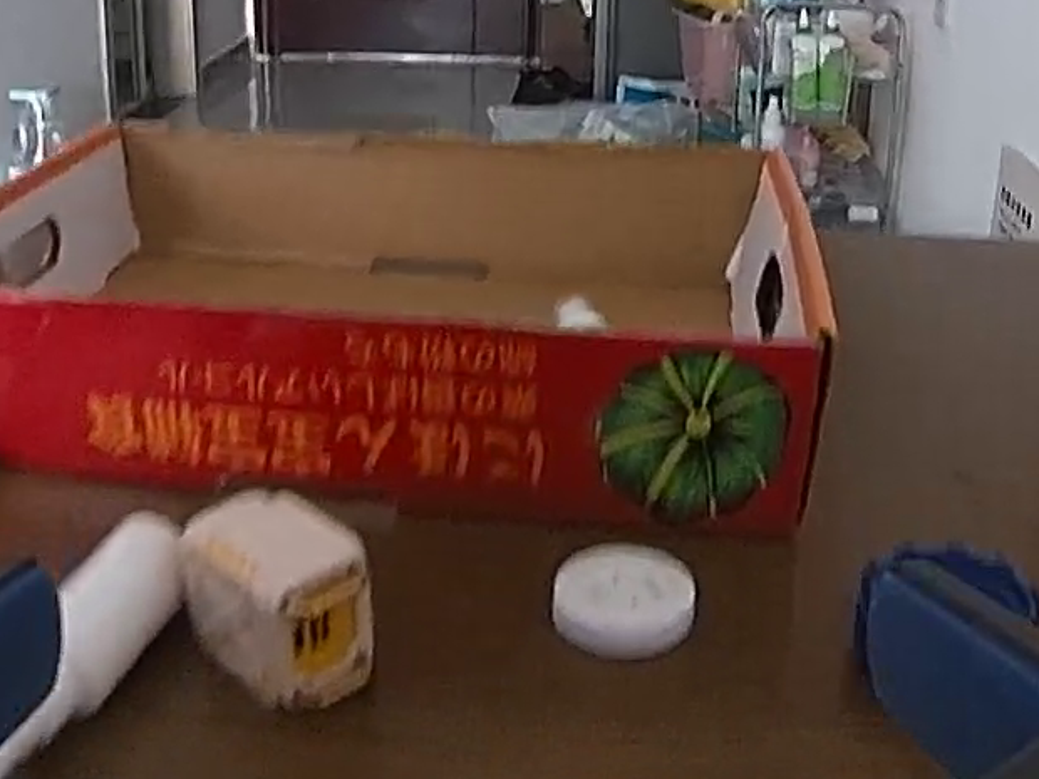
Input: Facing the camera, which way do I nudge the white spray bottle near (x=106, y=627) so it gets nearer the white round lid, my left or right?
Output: left
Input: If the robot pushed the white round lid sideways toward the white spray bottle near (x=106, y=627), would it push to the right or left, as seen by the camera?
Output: left
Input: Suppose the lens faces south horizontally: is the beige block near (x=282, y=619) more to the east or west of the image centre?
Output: east
